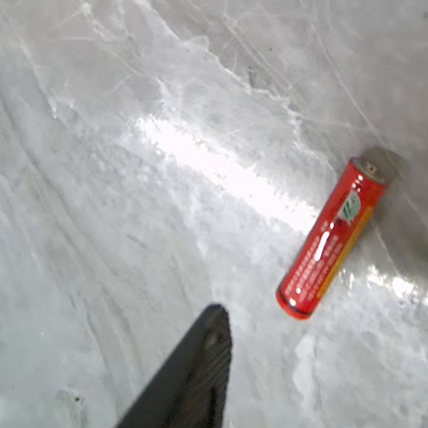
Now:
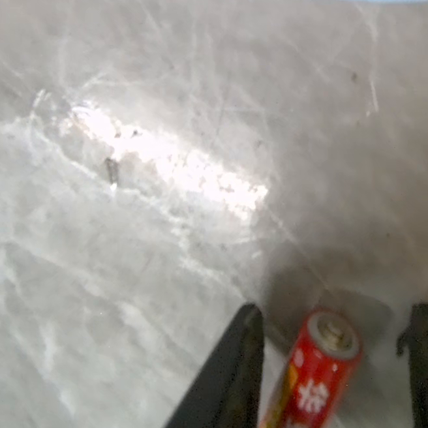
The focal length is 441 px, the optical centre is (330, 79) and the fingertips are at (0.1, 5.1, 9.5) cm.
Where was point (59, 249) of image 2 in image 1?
[210, 131]
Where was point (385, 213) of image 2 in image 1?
out of view
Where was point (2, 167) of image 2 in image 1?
[178, 71]
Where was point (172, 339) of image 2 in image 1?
[282, 204]
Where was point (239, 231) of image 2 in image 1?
[337, 123]
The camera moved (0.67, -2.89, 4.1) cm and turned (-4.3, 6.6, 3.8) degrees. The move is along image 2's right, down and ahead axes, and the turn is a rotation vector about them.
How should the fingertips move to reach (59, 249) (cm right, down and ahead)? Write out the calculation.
Same point in image 1: (210, 131)
Lens distortion: small
With the camera's turn undone = (210, 131) rotated by (4.3, -6.6, -3.8) degrees = (157, 109)
Disparity in y = 109 - 249 = -140 px
Pixels from centre = 109 - 79 = 30 px
Depth = (focal length * move down - pixels from centre * move ahead) / disparity = (441 * (-2.89) - 30 * 4.1) / (-140) = (-1274.49 - 123) / (-140) = -1397.49 / (-140) = 10.0 cm
Right of the camera ~ -6.1 cm
Down from the camera ~ 3.6 cm
From the fingertips = (right, down, depth) - fingertips = (-6.1, 3.6, 10.0) - (0.1, 5.1, 9.5) = (-6.2, -1.5, 0.5) cm
Between the fingers? no
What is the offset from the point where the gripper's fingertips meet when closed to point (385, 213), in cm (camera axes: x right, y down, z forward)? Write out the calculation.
Same point in image 1: out of view, so can't triangulate
Depth by eye ~ 9.5 cm
Right of the camera ~ 1.2 cm
Down from the camera ~ 2.7 cm
From the fingertips = (right, down, depth) - fingertips = (1.2, 2.7, 9.5) - (0.1, 5.1, 9.5) = (1.1, -2.4, 0.0) cm
Between the fingers? no
